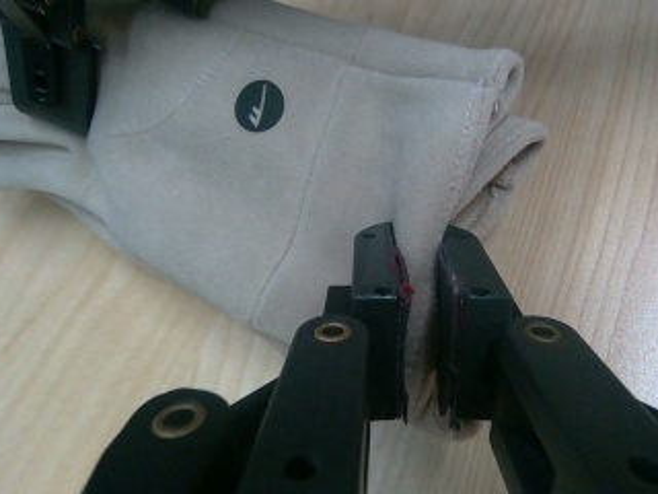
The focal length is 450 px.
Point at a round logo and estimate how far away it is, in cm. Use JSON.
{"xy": [260, 108], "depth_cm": 14.3}
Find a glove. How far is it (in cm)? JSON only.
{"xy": [295, 128], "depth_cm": 13.7}
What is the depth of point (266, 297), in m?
0.138
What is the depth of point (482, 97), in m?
0.099
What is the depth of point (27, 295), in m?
0.197
